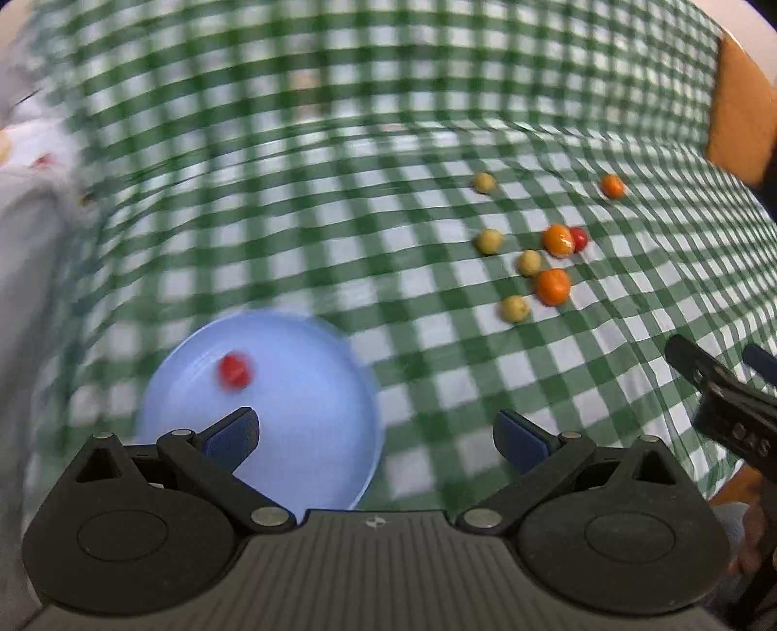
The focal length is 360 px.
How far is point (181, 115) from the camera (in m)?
0.402
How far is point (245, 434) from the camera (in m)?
0.123
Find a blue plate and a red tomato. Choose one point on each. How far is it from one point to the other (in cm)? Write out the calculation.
Blue plate: at (311, 395), depth ≈ 28.4 cm
Red tomato: at (233, 367), depth ≈ 27.4 cm
Offset across the image ≈ 6.7 cm
Depth offset = 28.4 - 27.4 = 1.0 cm
Straight-line distance = √(offset across the image² + depth offset²) = √(6.7² + 1.0²) = 6.8 cm
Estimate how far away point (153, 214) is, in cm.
38.5
